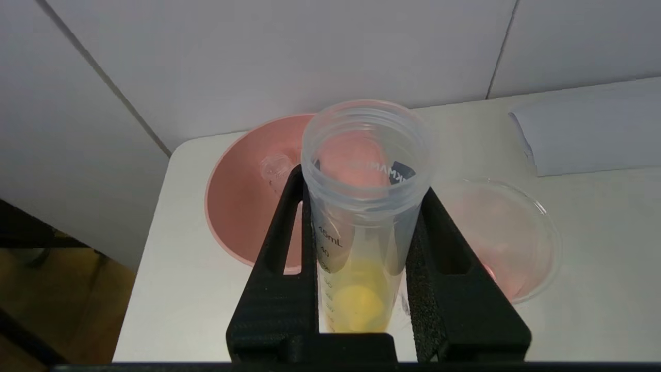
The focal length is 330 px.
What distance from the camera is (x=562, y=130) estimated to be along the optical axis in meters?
0.345

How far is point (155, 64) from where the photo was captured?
12.79 inches

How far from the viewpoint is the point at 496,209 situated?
0.731 ft

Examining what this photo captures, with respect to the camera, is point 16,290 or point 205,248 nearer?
point 205,248

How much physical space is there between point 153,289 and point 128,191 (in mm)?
284

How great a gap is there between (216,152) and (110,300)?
1040 millimetres

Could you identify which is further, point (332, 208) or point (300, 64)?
point (300, 64)

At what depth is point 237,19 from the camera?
0.960ft

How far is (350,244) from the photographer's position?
97 millimetres

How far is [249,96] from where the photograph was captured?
36.6cm

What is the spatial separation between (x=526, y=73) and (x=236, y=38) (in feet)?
1.018

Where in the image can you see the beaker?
(496, 238)

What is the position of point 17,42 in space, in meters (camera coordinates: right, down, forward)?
(-0.283, -0.129, 0.303)

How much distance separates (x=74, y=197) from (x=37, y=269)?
3.185 feet

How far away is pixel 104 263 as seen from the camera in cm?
120.8

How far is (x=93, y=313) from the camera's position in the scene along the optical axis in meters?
1.107

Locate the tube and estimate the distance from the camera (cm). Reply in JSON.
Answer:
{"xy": [361, 289], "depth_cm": 11.0}

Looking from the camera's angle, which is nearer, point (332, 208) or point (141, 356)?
point (332, 208)

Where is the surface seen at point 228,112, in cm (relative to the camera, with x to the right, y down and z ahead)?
(-11.4, -8.2, 38.3)
